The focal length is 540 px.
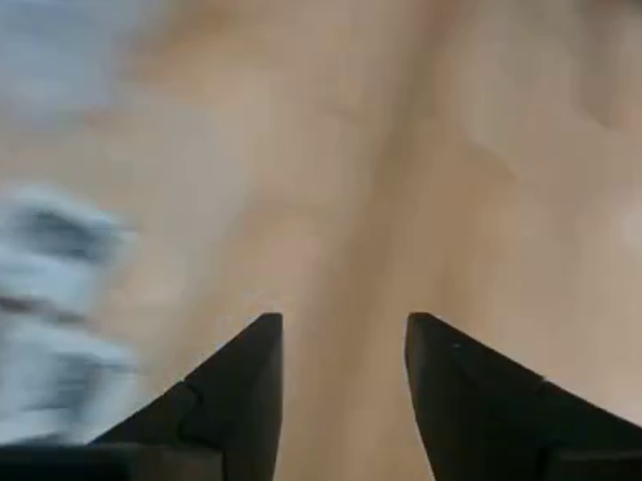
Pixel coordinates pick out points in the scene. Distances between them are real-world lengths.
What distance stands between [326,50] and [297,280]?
0.163 metres

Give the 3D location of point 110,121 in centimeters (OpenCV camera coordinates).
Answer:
(-10.6, -6.0, 26.5)

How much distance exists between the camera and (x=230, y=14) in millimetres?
328

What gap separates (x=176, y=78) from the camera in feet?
0.953

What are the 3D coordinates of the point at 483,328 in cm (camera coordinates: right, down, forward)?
(8.5, 4.6, 28.3)

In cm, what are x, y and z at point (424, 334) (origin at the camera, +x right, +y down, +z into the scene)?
(1.8, 1.7, 9.7)

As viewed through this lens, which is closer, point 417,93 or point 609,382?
point 609,382

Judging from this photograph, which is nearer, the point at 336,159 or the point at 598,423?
the point at 598,423

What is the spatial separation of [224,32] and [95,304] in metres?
0.185

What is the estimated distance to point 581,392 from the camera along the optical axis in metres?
0.285

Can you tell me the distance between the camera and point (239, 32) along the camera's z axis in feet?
1.058

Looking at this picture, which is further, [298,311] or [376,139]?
[376,139]

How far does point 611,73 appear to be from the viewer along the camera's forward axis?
438 millimetres

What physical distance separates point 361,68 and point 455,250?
0.132 m

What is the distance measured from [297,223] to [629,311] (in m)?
0.208

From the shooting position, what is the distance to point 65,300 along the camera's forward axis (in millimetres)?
207

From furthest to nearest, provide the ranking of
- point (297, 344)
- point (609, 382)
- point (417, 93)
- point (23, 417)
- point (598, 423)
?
point (417, 93)
point (609, 382)
point (297, 344)
point (23, 417)
point (598, 423)

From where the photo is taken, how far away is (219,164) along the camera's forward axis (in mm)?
275

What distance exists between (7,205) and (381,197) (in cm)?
18.4

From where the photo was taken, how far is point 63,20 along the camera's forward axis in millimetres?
269

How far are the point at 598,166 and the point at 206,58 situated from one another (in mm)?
273

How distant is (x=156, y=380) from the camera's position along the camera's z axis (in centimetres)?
21.6

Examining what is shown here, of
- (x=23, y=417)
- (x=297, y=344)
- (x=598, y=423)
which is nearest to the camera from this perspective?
(x=598, y=423)
